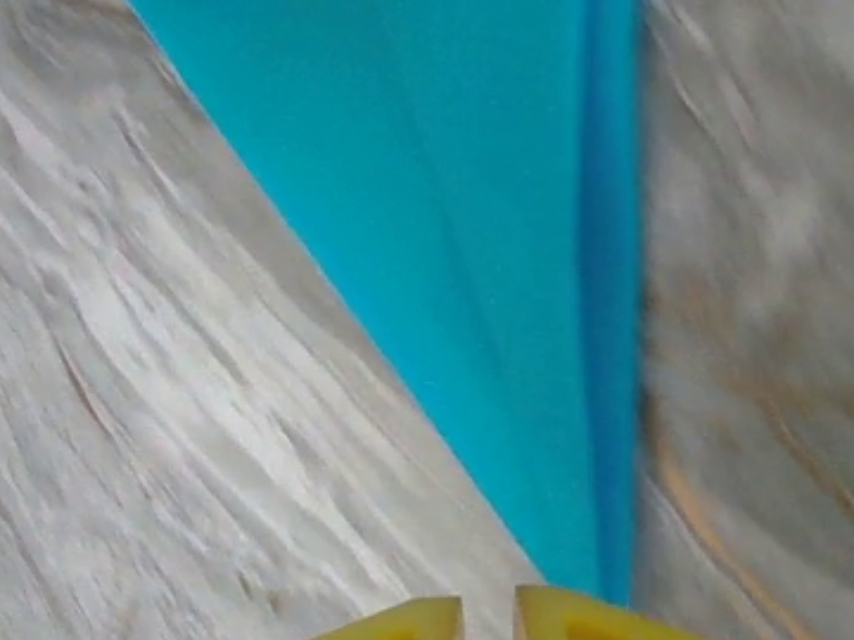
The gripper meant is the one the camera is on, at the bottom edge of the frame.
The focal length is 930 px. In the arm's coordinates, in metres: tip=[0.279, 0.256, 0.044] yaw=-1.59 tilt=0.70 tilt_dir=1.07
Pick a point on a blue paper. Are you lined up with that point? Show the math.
Blue paper: at (406, 46)
Going straight down, the gripper lands at: (620, 543)
Offset right in the picture ≈ -0.031 m
Offset up in the picture ≈ 0.062 m
Picture right, in the arm's axes = (cos(yaw), sin(yaw)) = (cos(-1.59), sin(-1.59)) = (-0.019, -1.000)
Picture up, in the arm's axes = (-sin(yaw), cos(yaw)) = (1.000, -0.019)
Move = offset right × picture right + offset up × picture up = -0.031 × (-0.019, -1.000) + 0.062 × (1.000, -0.019) = (0.063, 0.030) m
Goal = tip + move = (0.279, 0.256) + (0.063, 0.030) = (0.342, 0.286) m
Length of the move = √(0.063² + 0.030²) = 0.070 m
Lined up (within 0.02 m)? 0.070 ≥ 0.02, so no
